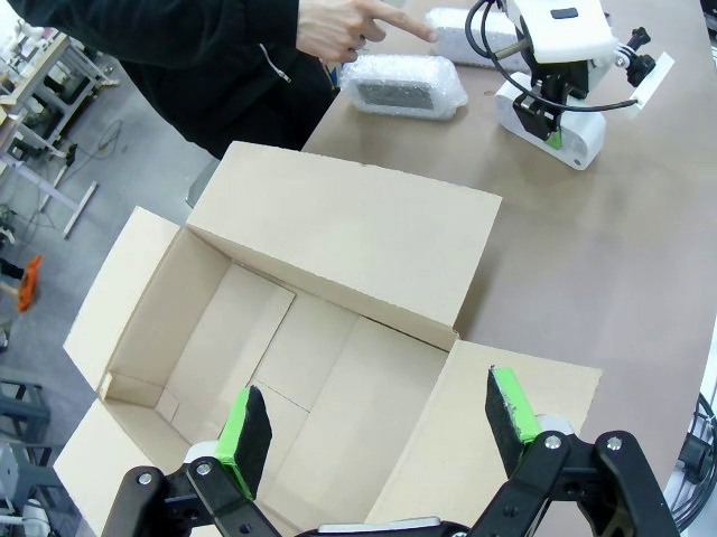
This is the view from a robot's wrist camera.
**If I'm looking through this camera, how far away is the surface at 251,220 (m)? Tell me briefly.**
Relative to the camera, the surface at 251,220 sits at a depth of 0.424 m.

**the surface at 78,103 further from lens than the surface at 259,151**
yes

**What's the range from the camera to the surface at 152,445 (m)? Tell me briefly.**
From the lens, the surface at 152,445 is about 0.395 m away.

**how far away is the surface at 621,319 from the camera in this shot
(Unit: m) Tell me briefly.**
The distance between the lens and the surface at 621,319 is 0.354 m.

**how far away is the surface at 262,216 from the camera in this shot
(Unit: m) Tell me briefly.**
The surface at 262,216 is at a depth of 0.419 m.

